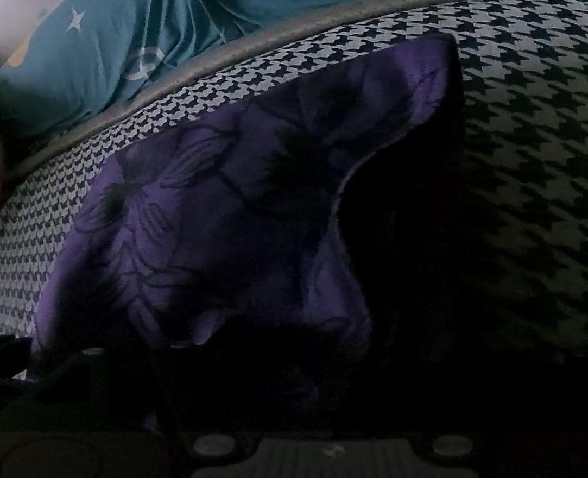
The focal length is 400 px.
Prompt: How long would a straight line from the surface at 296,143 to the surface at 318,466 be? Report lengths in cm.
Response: 13.6

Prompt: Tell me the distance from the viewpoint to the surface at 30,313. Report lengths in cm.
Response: 33.8

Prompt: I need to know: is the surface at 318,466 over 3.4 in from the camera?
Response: no

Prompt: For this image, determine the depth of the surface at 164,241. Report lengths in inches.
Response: 6.9

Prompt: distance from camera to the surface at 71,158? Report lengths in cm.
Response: 47.4

